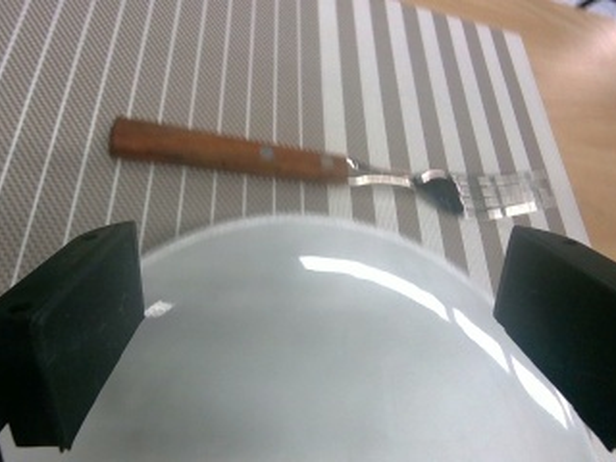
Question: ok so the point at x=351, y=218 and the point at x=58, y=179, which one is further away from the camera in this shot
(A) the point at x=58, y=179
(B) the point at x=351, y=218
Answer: (B)

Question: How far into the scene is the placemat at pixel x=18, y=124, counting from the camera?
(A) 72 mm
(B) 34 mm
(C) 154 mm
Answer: (C)

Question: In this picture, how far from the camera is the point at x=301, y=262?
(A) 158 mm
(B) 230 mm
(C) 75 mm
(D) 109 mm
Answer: (A)

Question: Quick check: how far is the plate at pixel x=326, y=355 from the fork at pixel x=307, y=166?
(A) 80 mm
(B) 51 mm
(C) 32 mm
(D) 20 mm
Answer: (A)

